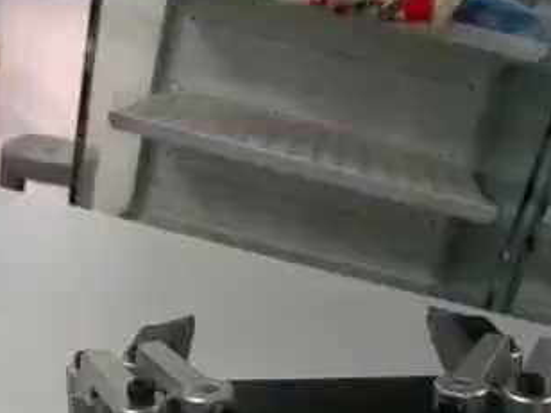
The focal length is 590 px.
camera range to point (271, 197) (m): 1.72
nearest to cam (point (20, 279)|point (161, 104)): point (20, 279)
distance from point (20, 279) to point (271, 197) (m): 1.23
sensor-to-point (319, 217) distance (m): 1.71
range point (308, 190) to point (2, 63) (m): 1.14
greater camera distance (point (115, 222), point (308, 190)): point (308, 190)
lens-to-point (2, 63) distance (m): 2.01
